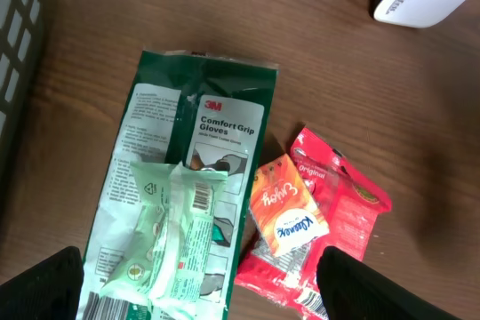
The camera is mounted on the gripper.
Figure out if the end effector must move up or down in its own image frame to point at the white barcode scanner. up
How far left or right of the fingertips is the light green packet? left 3.0 cm
How far do I shift left or right to line up with the white barcode scanner? right 25.7 cm
Based on the wrist camera, what up or down move of the end effector aligns it with the light green packet? down 10.2 cm
How much reach is still needed along the approach axis to get level with the light green packet? 8.5 cm
